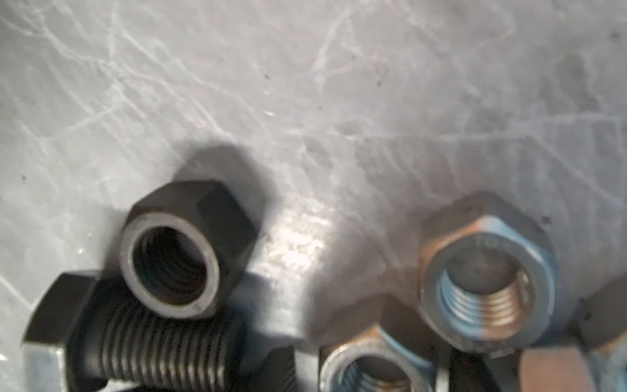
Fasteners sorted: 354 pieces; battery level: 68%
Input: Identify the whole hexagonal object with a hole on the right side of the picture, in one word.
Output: nut
Input: Is the black nut at [175, 254] nearer the camera than pixel [49, 275], or is it the reverse? Answer in JSON.
Output: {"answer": "black nut at [175, 254]"}
Input: What depth would a depth sensor at the camera report for pixel [469, 304], in inches? Answer in JSON.
Output: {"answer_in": 3.5}
Input: Report the depth value at pixel [324, 327]. (Unit: inches) Answer in JSON.
Output: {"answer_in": 4.2}
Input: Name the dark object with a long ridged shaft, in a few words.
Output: a black threaded bolt
Input: depth of the silver nut at [376, 391]
(Unit: inches) Answer in JSON.
Output: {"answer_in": 4.0}
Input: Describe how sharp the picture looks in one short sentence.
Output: The picture is a little soft and blurry.
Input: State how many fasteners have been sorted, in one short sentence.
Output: 354 pieces have been sorted.
